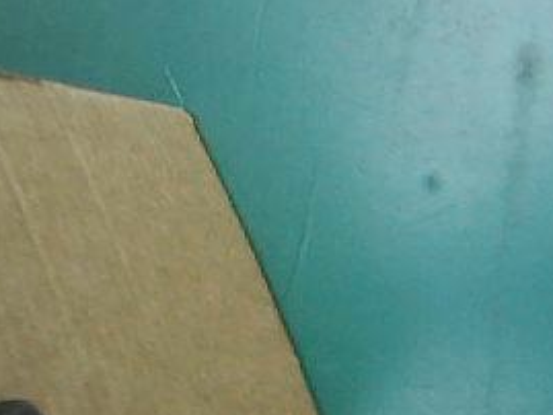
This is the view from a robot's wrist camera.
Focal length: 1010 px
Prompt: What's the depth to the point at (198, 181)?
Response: 0.262 m

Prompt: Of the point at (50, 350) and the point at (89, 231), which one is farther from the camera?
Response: the point at (89, 231)

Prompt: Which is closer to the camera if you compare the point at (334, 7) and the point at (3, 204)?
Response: the point at (3, 204)

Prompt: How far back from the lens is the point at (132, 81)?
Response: 0.282 m

